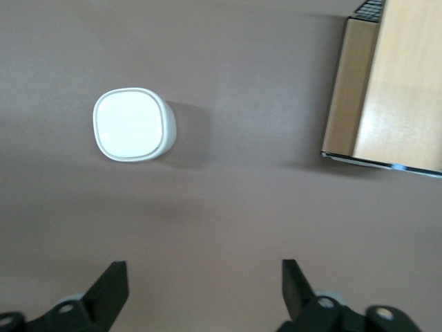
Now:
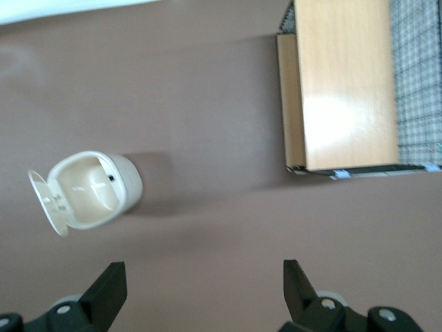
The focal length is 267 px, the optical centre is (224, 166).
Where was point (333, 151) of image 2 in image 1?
[382, 145]
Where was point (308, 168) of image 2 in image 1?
[354, 156]
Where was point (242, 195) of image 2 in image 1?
[271, 168]
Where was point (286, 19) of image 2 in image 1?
[366, 3]
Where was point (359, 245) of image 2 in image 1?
[367, 241]
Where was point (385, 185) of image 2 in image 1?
[407, 191]
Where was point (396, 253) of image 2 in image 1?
[398, 256]
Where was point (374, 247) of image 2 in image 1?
[380, 246]
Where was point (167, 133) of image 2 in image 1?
[214, 89]
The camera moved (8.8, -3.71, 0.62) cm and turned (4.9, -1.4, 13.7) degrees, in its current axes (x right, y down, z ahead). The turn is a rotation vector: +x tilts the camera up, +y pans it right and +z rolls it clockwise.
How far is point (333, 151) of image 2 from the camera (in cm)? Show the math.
Match in image 1: (382, 145)
Lens distortion: small
Without the rotation = (382, 145) rotated by (-4.9, 1.4, -13.7) degrees = (383, 130)
Shift in x = 383 − 333 = 50 px
Pixels from centre = 383 − 224 = 159 px
Depth = (focal length × move right − pixels from centre × move ahead) / shift = (267 × 8.8 − 159 × 0.62) / 50 = (2349.6 − 98.58) / 50 = 2251.02 / 50 = 45.0 cm
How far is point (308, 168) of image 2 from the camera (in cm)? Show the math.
Match in image 1: (354, 156)
Lens distortion: small
Without the rotation = (354, 156) rotated by (-4.9, 1.4, -13.7) degrees = (358, 147)
Shift in x = 358 − 308 = 50 px
Pixels from centre = 358 − 224 = 134 px
Depth = (focal length × move right − pixels from centre × move ahead) / shift = (267 × 8.8 − 134 × 0.62) / 50 = (2349.6 − 83.08) / 50 = 2266.52 / 50 = 45.3 cm
